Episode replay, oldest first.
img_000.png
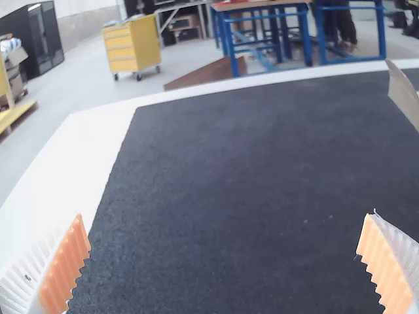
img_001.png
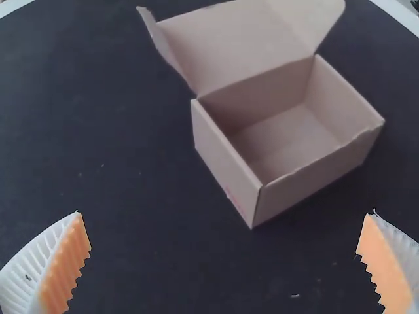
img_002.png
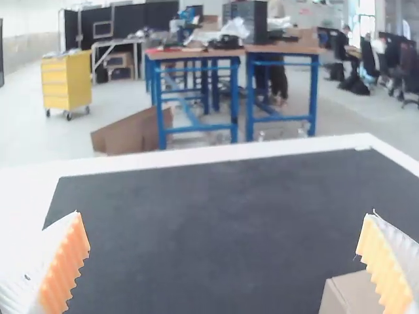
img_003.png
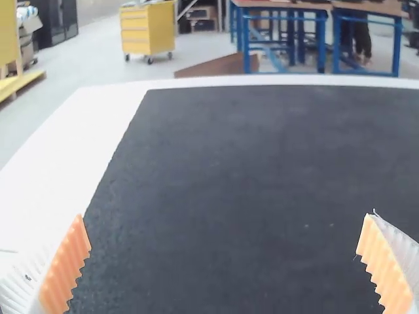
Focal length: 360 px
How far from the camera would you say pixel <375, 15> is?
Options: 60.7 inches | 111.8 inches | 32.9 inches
111.8 inches

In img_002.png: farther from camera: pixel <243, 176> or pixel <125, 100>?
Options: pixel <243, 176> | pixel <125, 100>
pixel <125, 100>

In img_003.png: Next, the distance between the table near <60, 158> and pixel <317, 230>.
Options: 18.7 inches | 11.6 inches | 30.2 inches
18.7 inches

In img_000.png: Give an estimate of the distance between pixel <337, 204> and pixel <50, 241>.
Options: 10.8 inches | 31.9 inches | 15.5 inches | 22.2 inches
15.5 inches

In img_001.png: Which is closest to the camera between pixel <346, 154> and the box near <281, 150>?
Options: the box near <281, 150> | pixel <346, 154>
pixel <346, 154>

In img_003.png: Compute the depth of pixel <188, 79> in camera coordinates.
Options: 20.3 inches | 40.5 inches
40.5 inches

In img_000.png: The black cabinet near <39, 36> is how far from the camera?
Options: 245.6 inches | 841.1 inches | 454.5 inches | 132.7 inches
245.6 inches

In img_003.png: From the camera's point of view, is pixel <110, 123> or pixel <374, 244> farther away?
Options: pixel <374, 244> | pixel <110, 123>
pixel <110, 123>

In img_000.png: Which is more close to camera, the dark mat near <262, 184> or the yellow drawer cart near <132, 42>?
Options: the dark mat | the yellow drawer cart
the dark mat

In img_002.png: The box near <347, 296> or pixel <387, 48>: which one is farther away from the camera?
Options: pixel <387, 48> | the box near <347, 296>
pixel <387, 48>

